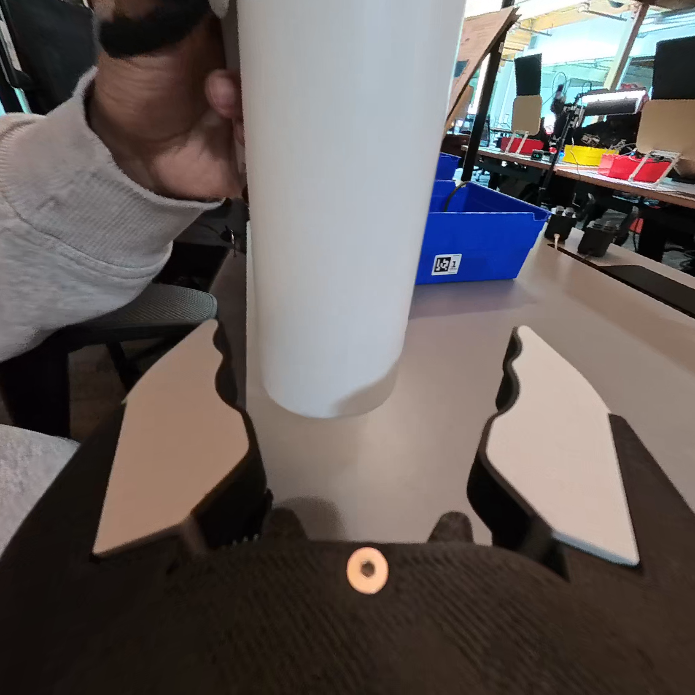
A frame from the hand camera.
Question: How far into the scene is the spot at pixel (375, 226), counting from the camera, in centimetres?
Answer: Maybe 10.8 centimetres.

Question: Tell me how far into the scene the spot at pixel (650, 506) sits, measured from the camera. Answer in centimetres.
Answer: The spot at pixel (650, 506) sits about 6.1 centimetres away.

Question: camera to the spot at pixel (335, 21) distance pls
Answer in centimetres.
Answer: About 8.2 centimetres.

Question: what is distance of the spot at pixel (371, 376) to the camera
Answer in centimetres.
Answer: Looks like 14.6 centimetres.

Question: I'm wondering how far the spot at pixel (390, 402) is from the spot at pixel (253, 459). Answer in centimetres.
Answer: About 21.5 centimetres.

